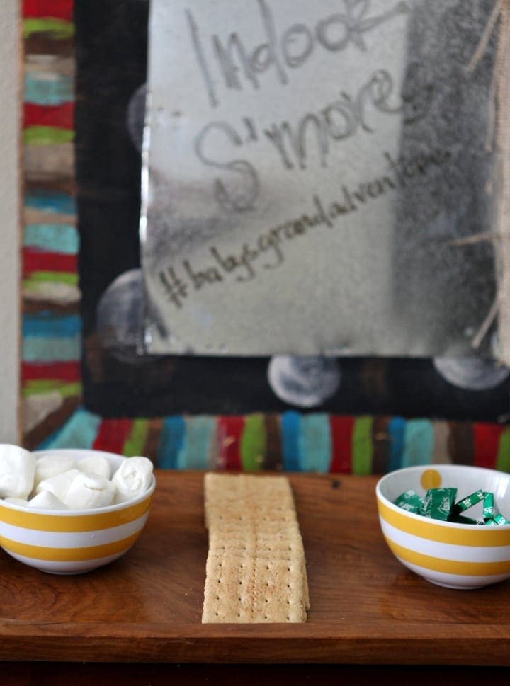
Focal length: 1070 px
### Work out how far the marshmallow at <89, 492> is from the camera's viewpoint.
70.4 cm.

